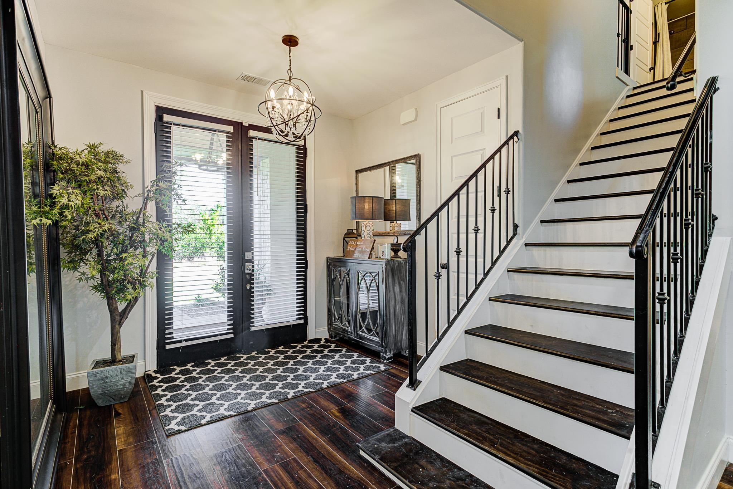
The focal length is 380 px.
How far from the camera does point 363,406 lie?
9.00 ft

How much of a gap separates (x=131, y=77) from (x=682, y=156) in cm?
401

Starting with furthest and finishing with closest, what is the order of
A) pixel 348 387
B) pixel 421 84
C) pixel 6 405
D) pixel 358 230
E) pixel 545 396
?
pixel 358 230 → pixel 421 84 → pixel 348 387 → pixel 545 396 → pixel 6 405

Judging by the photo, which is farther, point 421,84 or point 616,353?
point 421,84

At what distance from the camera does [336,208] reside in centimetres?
471

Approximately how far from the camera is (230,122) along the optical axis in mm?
3926

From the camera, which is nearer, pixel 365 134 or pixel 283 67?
pixel 283 67

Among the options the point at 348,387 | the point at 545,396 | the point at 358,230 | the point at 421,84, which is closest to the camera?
the point at 545,396

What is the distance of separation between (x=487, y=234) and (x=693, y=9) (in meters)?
5.72

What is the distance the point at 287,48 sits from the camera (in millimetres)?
3090

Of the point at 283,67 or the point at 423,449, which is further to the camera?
the point at 283,67

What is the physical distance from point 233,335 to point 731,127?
4177 millimetres

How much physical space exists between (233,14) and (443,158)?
6.91 feet

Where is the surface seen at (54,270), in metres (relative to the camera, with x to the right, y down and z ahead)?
(-2.14, 0.18, 2.62)

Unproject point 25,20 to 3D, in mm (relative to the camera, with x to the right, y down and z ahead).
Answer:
(-1708, -1123, 1911)

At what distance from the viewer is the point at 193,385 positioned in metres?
3.13

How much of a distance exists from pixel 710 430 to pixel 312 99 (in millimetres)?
3116

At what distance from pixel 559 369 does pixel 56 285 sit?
10.8ft

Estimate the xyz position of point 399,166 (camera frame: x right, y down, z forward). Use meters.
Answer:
(0.36, -0.85, 4.16)

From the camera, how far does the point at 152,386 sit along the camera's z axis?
10.3 ft

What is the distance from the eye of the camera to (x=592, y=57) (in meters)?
3.84

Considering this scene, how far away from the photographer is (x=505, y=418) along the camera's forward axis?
2.02 metres

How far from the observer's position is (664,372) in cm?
168
